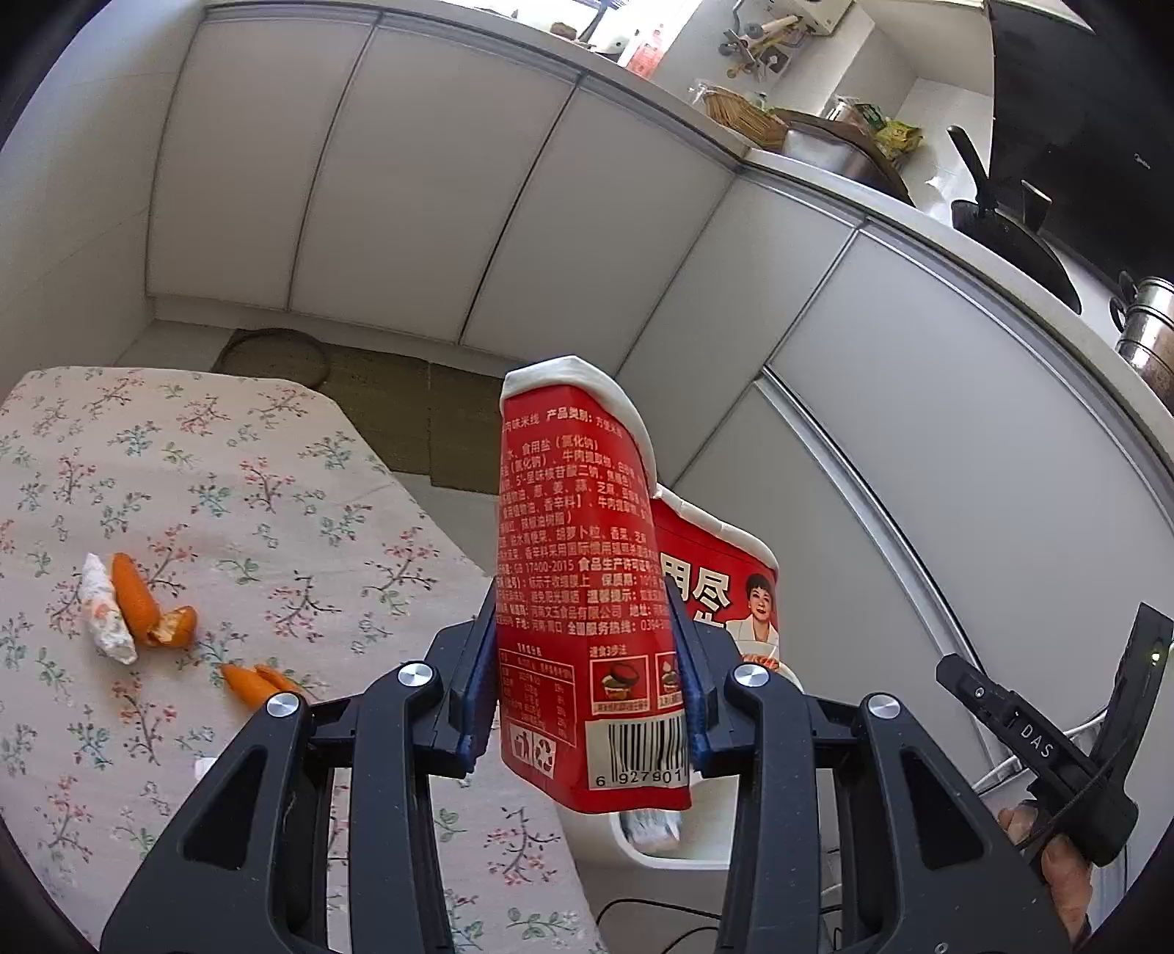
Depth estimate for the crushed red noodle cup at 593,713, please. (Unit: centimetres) Somewhere near 7.3 centimetres.
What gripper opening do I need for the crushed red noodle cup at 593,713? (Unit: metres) Around 0.033 metres across.
